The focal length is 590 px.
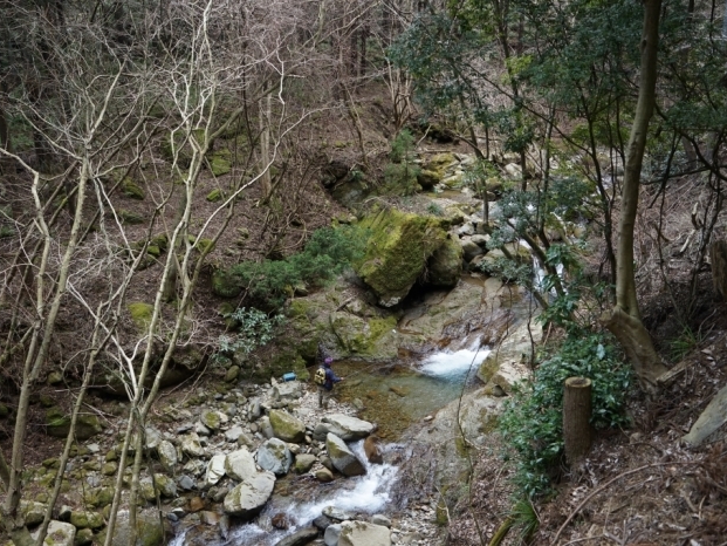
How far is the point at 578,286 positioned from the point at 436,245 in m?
6.69

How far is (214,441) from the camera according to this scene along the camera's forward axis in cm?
906

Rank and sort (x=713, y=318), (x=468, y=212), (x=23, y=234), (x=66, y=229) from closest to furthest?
(x=713, y=318)
(x=23, y=234)
(x=66, y=229)
(x=468, y=212)

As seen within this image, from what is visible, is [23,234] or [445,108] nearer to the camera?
[445,108]

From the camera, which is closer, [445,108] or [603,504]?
[603,504]

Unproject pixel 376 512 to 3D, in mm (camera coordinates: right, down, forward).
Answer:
(161, 3028, 7529)

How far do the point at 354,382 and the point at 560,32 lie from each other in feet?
22.0

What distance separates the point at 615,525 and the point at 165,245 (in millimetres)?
9905

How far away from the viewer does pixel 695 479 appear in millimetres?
3712

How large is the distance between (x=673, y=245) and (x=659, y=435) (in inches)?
155

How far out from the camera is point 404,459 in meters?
8.26

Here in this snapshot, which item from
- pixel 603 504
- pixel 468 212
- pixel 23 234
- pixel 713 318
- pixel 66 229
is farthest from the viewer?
pixel 468 212

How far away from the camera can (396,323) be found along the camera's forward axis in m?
11.9

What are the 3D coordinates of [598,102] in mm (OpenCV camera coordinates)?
(2235, -1619, 5705)

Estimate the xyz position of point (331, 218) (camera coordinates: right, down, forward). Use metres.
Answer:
(-0.75, -1.29, 14.06)

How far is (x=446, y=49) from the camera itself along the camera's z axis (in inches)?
235

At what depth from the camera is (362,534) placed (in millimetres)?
6787

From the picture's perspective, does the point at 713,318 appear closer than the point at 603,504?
No

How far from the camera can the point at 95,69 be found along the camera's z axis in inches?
369

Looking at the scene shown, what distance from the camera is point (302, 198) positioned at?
1373 centimetres

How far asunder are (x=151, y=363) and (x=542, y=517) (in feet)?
22.3

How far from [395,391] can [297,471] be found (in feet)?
7.97

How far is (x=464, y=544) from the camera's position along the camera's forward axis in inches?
233
